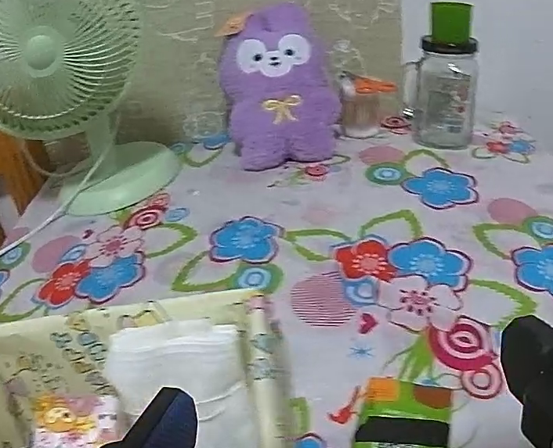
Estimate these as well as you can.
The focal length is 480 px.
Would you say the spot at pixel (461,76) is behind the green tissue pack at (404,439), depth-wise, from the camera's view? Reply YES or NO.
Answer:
YES
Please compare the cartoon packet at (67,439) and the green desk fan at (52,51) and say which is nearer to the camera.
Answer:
The cartoon packet
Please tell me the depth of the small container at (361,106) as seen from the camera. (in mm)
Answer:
Approximately 622 millimetres
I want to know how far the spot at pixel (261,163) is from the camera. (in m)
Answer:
Approximately 0.590 metres
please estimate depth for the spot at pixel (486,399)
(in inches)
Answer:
Approximately 10.8 inches
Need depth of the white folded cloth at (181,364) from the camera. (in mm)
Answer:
Approximately 231 millimetres
